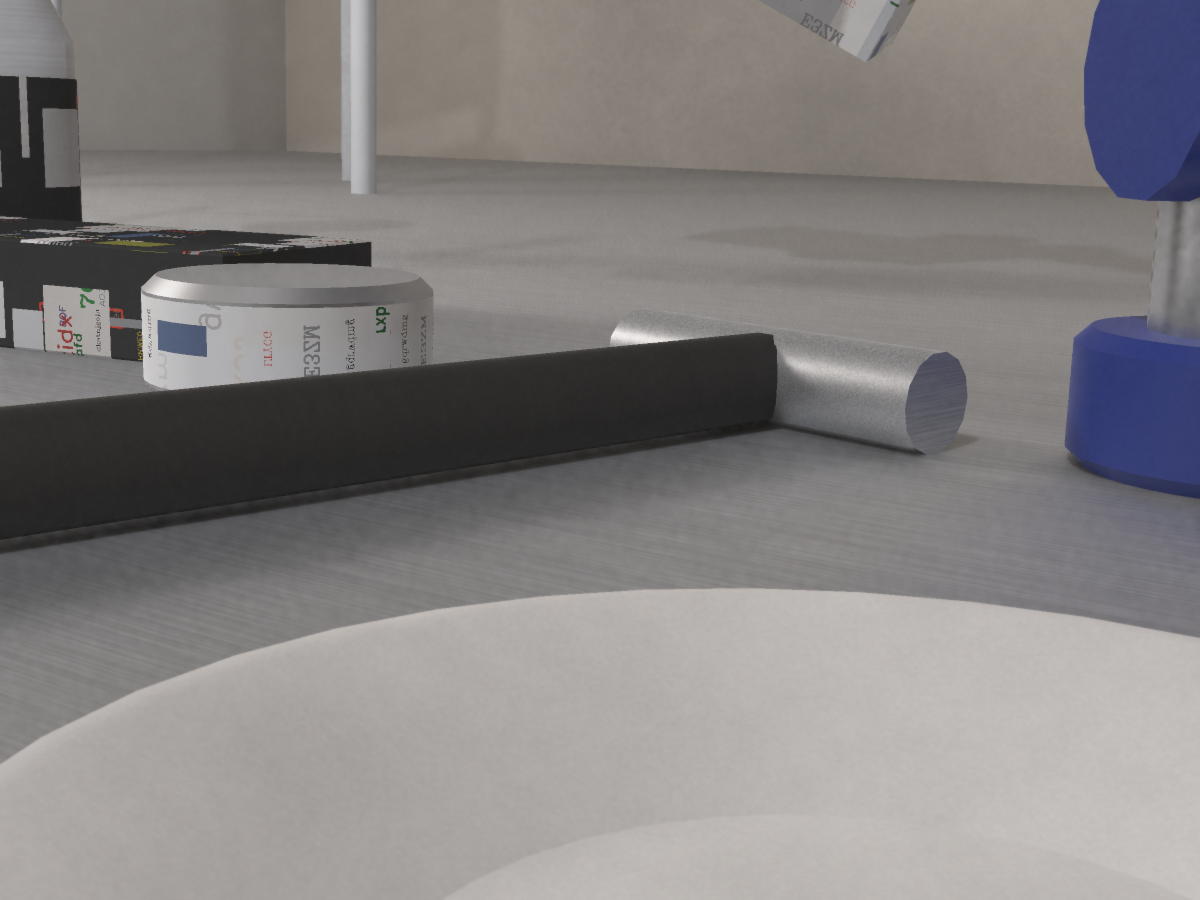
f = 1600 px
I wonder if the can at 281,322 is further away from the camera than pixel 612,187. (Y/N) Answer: N.
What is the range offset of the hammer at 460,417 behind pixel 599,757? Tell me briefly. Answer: Depth difference is 17.4 cm.
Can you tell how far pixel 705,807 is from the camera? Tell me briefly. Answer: Looks like 18.2 cm.
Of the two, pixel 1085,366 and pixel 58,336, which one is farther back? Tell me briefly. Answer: I'd go with pixel 58,336.
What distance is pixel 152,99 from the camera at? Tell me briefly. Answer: 356.5 cm.
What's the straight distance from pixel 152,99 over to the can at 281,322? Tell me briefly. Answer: 334.7 cm or so.
